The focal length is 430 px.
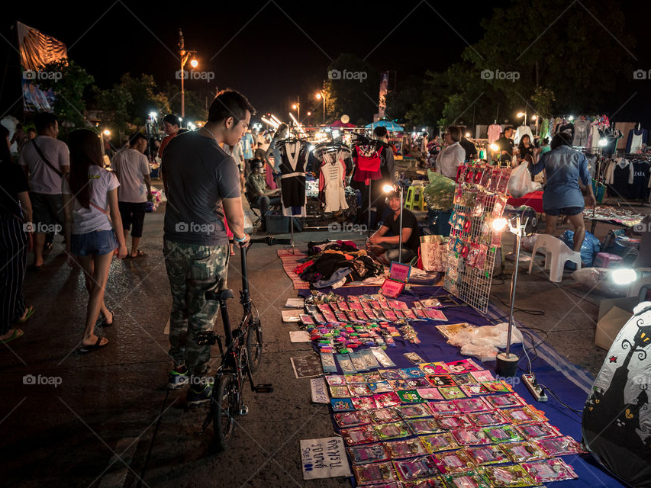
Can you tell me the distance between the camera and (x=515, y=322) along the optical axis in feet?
17.0

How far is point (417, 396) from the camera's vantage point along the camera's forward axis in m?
3.68

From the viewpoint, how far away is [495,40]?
25500 millimetres

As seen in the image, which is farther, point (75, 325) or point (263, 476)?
point (75, 325)

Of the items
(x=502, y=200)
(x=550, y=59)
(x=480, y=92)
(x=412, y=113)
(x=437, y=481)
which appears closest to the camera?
(x=437, y=481)

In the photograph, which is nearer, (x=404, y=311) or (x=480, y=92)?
(x=404, y=311)

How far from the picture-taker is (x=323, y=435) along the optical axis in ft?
10.6

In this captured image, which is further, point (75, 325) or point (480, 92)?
point (480, 92)

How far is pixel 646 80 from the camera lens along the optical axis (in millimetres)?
21904

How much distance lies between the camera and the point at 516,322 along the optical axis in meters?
5.20

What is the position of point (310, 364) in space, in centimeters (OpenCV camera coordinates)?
(-14, 120, 425)

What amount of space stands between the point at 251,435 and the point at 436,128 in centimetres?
4407

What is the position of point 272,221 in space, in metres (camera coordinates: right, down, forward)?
(-1.20, -0.51, 9.72)

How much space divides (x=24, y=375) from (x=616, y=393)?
481 cm

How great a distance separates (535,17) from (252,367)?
26068 millimetres

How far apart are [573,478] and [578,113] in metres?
25.7

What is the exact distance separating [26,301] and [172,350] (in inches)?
131

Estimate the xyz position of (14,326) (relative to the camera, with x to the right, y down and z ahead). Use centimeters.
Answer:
(-348, 93, 486)

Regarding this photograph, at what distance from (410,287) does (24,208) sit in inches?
193

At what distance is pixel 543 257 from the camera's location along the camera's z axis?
25.9 feet

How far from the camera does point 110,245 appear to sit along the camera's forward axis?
4224mm

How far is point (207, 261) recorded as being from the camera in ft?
10.6

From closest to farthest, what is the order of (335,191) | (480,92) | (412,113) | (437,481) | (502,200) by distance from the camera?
(437,481), (502,200), (335,191), (480,92), (412,113)
